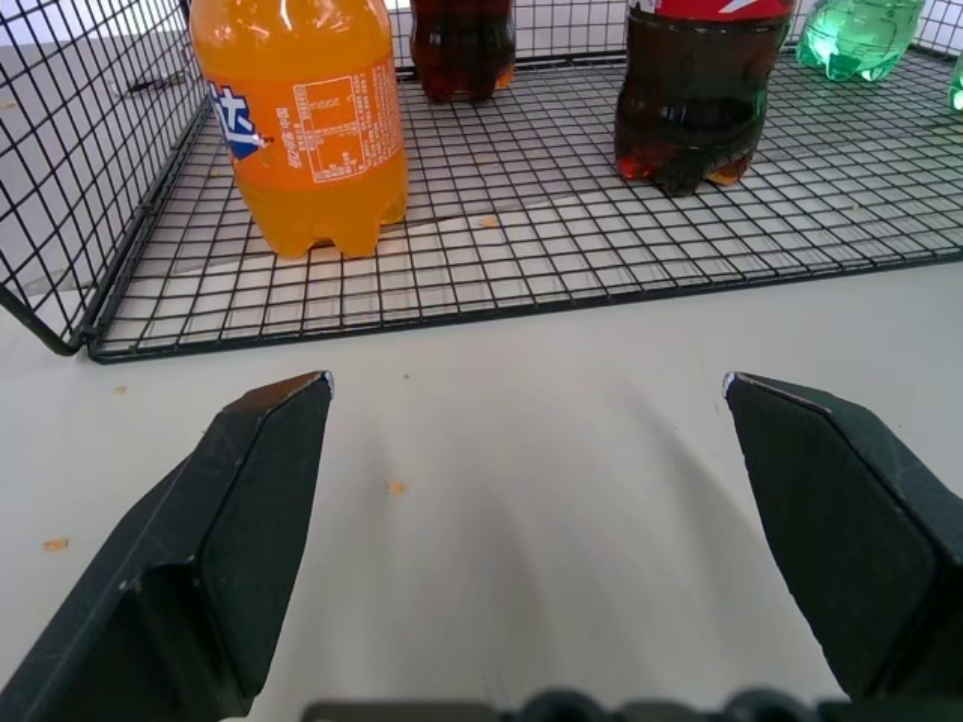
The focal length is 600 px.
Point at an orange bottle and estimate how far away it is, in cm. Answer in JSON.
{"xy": [298, 71], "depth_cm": 18.8}
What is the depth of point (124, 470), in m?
0.16
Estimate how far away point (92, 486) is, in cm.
15.9
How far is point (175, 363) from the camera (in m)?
0.20
